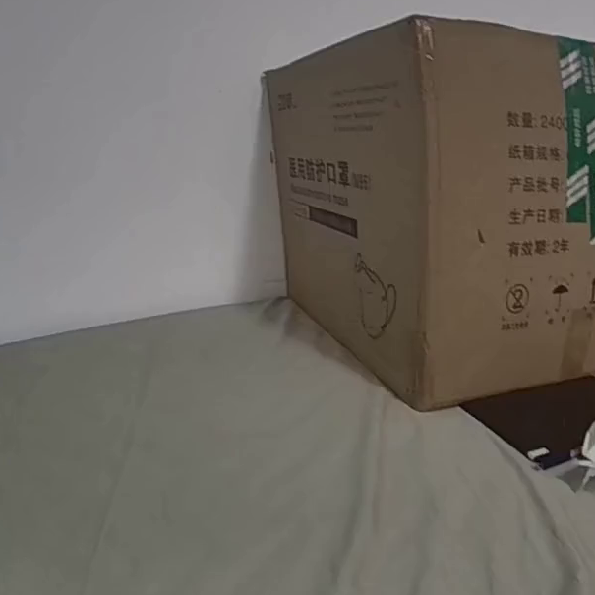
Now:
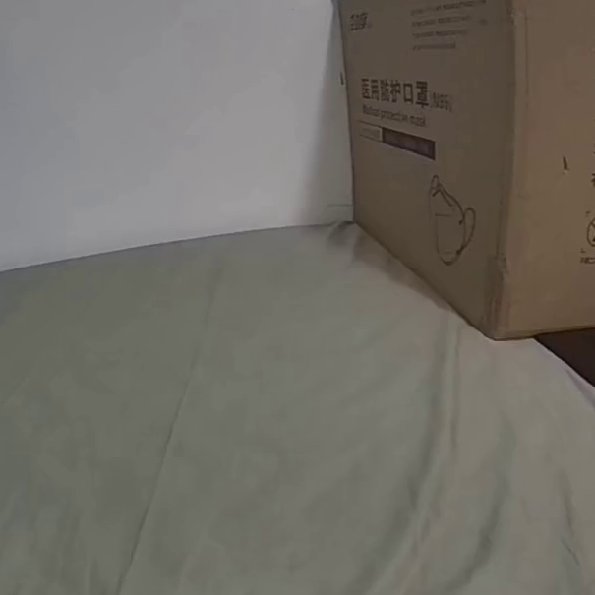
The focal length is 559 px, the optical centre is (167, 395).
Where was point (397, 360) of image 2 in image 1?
[324, 437]
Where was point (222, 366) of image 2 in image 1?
[155, 451]
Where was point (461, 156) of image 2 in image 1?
[381, 235]
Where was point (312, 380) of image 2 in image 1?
[240, 462]
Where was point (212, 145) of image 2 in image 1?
[149, 227]
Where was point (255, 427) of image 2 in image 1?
[184, 511]
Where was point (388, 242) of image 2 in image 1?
[320, 316]
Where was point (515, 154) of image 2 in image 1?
[431, 233]
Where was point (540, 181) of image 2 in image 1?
[457, 256]
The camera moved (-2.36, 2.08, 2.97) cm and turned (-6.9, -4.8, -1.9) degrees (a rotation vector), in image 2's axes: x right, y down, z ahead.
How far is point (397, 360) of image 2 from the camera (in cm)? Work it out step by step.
In image 1: (324, 437)
Lens distortion: too large to triangulate
Depth by eye ≈ 61.5 cm
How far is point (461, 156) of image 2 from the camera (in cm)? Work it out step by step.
In image 1: (381, 235)
Lens distortion: too large to triangulate
Depth by eye ≈ 63.0 cm
